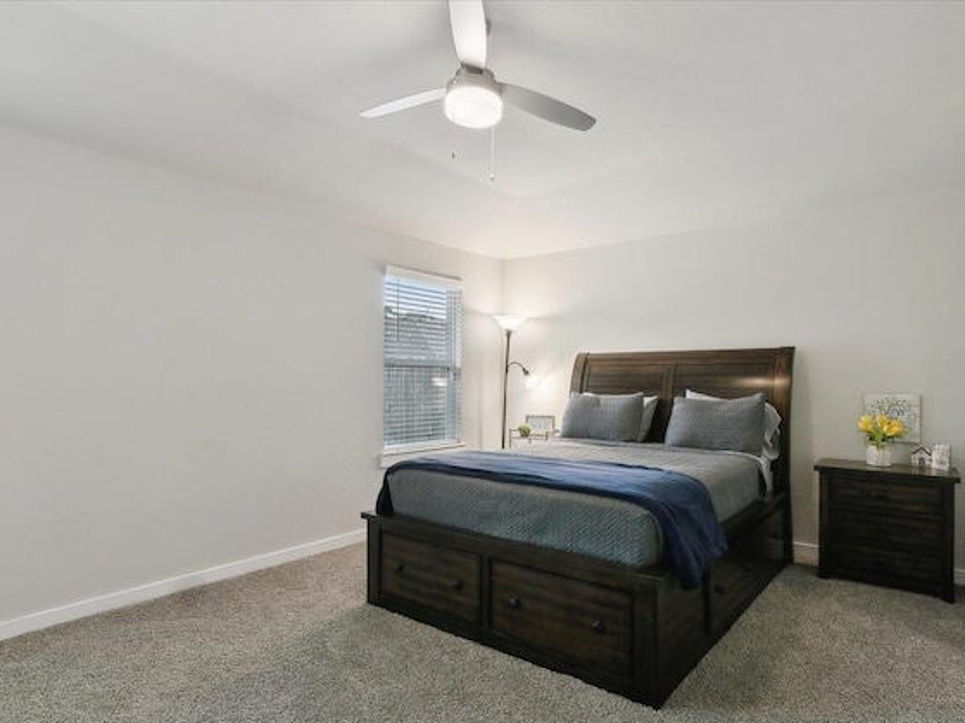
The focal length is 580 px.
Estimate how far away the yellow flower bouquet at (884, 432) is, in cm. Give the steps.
Edges: (858, 429), (906, 429)
True span ≈ 29.6 cm
Span in the image = 906 - 858 = 48 px
Distance = focal length · true span / span in the image = 580 · 29.6 / 48 = 357.7 cm
